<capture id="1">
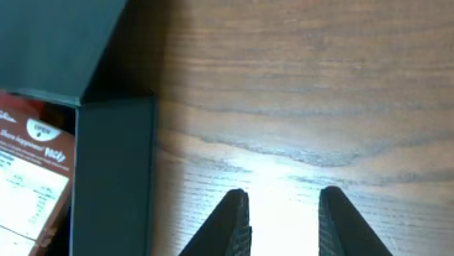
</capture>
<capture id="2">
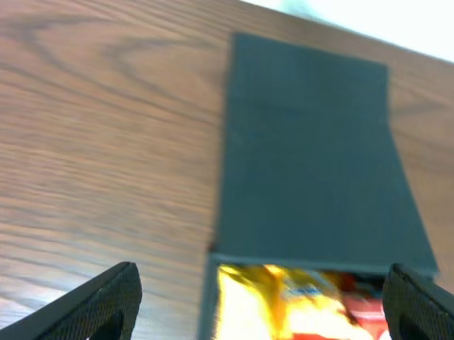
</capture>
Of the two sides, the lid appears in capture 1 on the left.
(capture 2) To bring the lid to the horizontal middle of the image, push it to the left.
